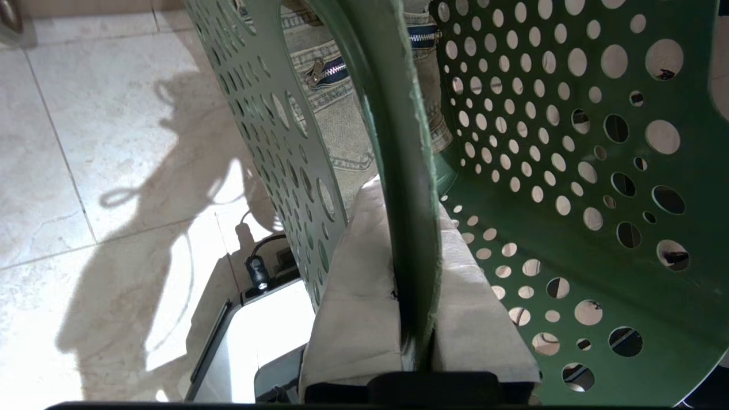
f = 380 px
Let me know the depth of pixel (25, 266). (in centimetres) 66.1
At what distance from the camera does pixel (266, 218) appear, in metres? 0.794
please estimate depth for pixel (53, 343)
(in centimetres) 67.6
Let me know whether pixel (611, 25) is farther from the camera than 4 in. Yes.
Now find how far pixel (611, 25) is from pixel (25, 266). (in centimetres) 89.8
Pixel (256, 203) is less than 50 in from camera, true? Yes.
